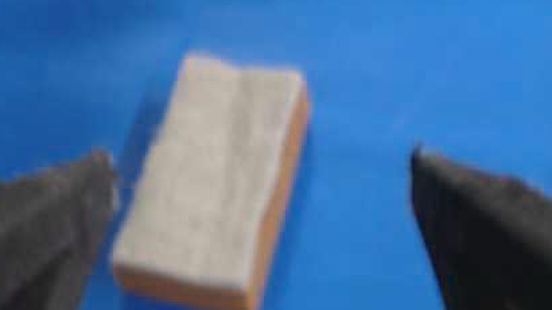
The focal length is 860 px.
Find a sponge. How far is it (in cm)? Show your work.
Pixel: (217, 181)
Edge pixels: (178, 304), (245, 68)
Size in the image = sqrt((245 - 178)^2 + (304 - 68)^2) = 245 px
Actual size ≈ 9.6 cm
Depth = focal length * actual size / size in the image = 860 * 9.6 / 245 = 33.7 cm
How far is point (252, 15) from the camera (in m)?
0.409
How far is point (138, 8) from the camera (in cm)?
41.7
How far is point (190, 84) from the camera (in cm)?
34.1
